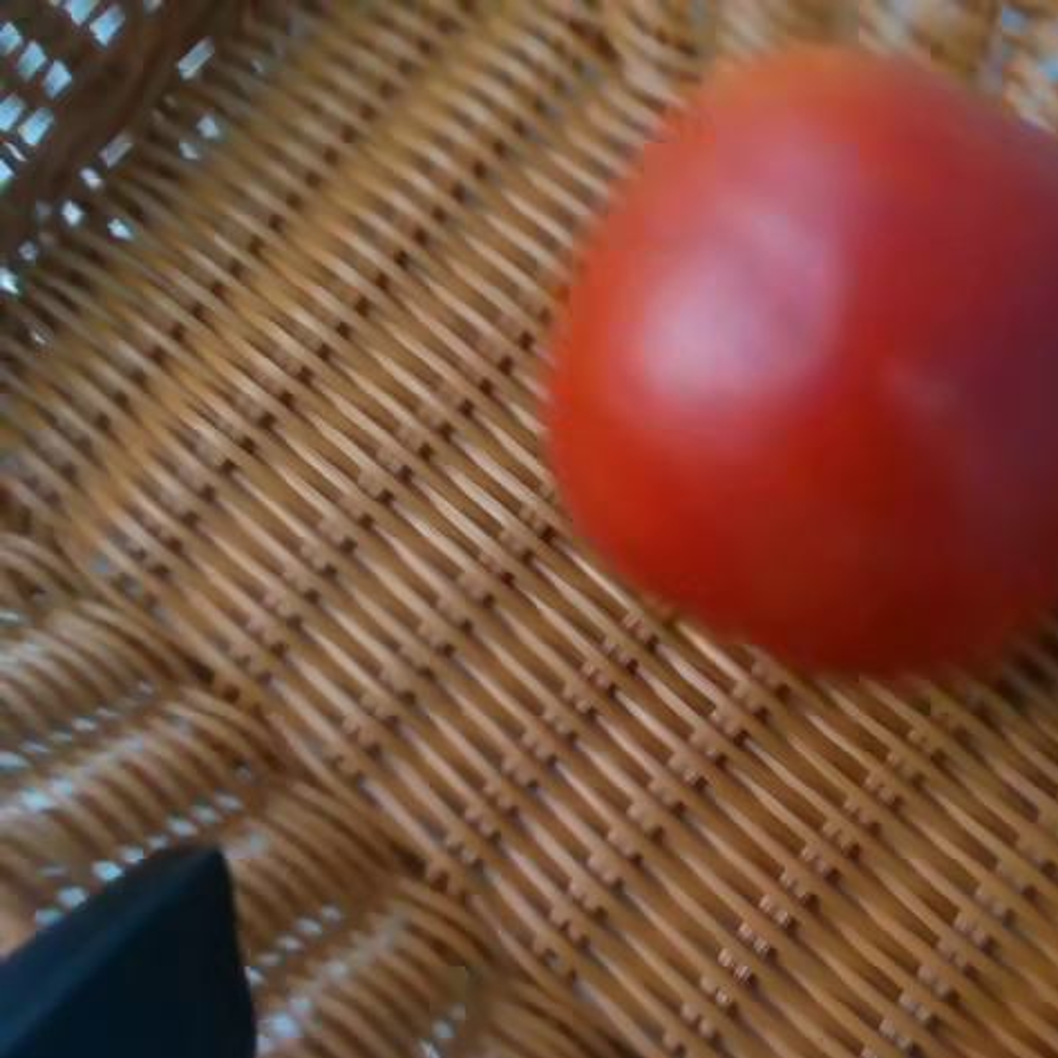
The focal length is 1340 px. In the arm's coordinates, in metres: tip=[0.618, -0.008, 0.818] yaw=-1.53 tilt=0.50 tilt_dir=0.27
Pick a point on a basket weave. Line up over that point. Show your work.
Basket weave: pixel (336, 562)
Going straight down, the gripper lands at: (813, 796)
Error right in the picture ≈ -0.081 m
Error up in the picture ≈ 0.039 m
Picture right, in the arm's axes = (cos(yaw), sin(yaw)) = (cos(-1.53), sin(-1.53)) = (0.041, -0.999)
Picture up, in the arm's axes = (-sin(yaw), cos(yaw)) = (0.999, 0.041)
Move = error right × picture right + error up × picture up = -0.081 × (0.041, -0.999) + 0.039 × (0.999, 0.041) = (0.036, 0.083) m
Target = tip + move = (0.618, -0.008) + (0.036, 0.083) = (0.654, 0.075) m
Length of the move = √(0.036² + 0.083²) = 0.090 m
Already lined up (within 0.02 m)? 0.090 ≥ 0.02, so no
